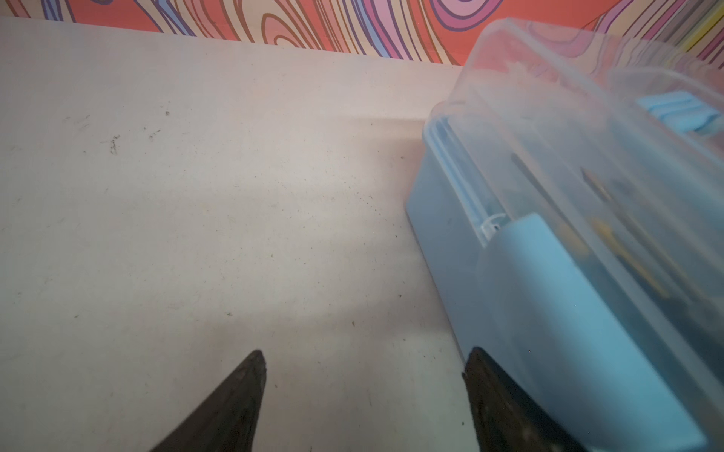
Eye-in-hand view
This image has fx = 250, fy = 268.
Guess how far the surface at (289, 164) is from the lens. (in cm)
22.2 cm.
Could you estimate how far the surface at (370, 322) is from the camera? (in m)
0.155 m.
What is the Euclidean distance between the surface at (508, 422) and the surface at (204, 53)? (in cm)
41.6 cm.
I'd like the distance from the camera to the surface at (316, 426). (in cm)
12.2 cm.
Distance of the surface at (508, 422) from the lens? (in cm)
6.8 cm.
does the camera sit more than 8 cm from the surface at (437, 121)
Yes.
